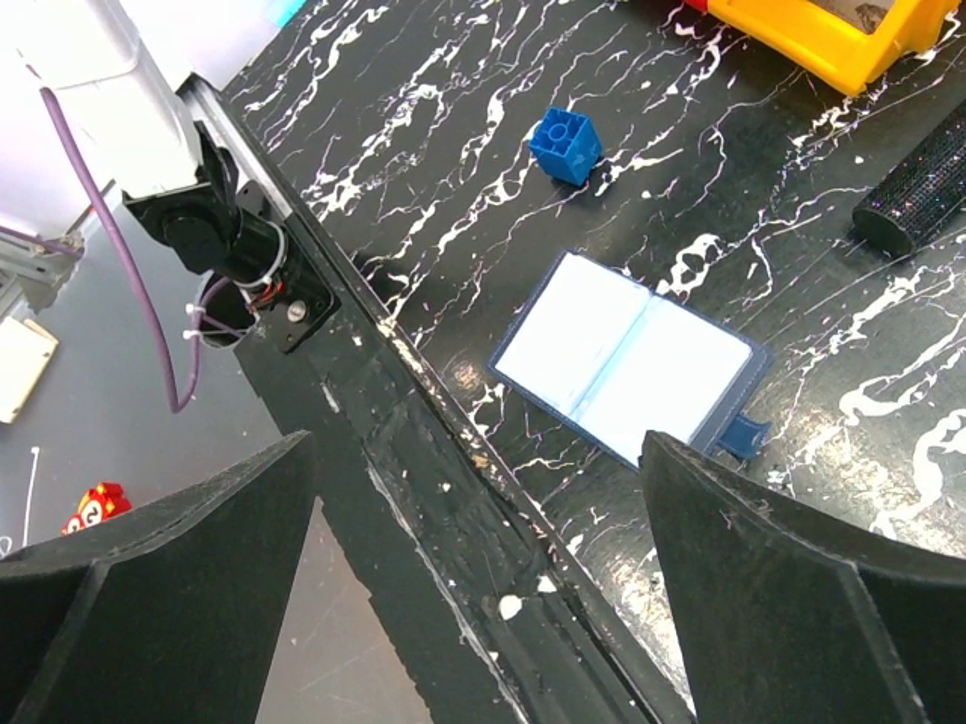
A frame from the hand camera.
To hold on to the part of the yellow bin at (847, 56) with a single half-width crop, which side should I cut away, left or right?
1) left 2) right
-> 1) left
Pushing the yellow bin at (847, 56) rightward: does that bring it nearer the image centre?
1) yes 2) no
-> 2) no
